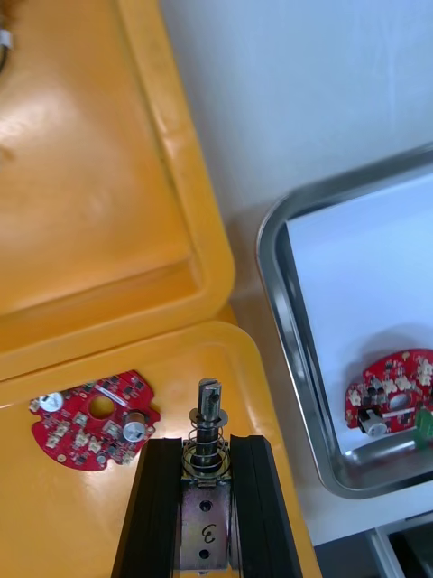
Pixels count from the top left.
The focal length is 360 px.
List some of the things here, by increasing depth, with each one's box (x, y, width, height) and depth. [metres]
- orange plastic tray: [0, 0, 234, 380], 0.239 m
- white paper sheet: [288, 175, 145, 277], 0.256 m
- red circuit board: [30, 371, 130, 100], 0.265 m
- red circuit board: [345, 350, 88, 84], 0.274 m
- silver metal tray: [257, 144, 176, 355], 0.294 m
- orange plastic tray: [0, 322, 320, 256], 0.303 m

